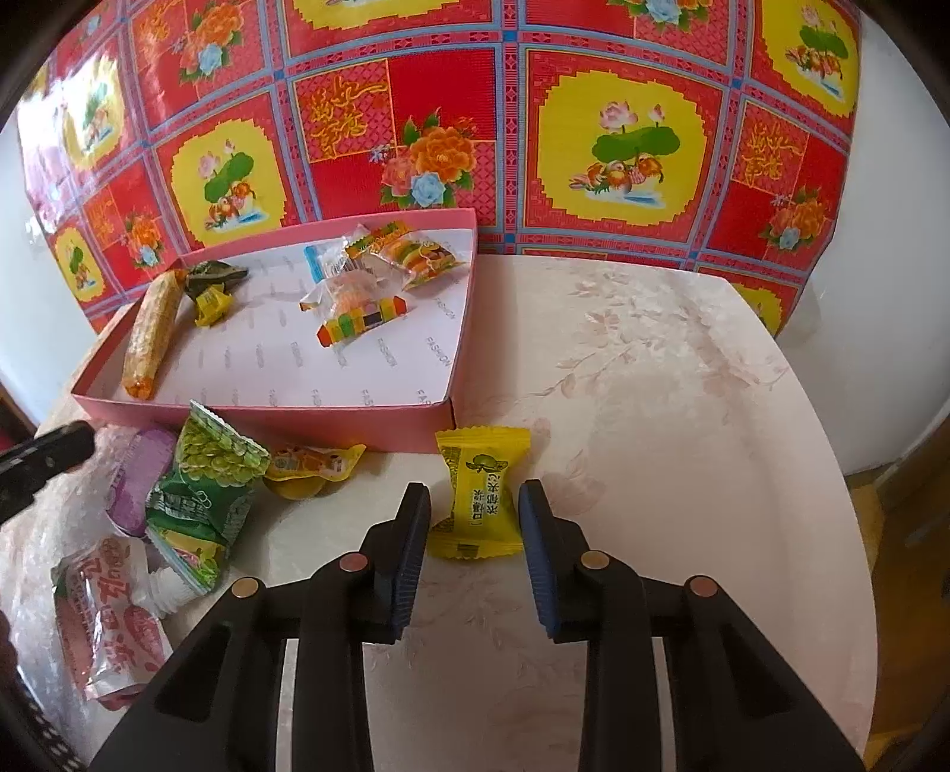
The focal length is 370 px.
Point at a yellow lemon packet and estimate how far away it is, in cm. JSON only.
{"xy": [480, 526], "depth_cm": 11.5}
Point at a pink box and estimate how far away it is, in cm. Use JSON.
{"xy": [407, 427], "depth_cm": 12.7}
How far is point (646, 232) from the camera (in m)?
0.226
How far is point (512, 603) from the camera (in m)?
0.105
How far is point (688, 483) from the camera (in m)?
0.123
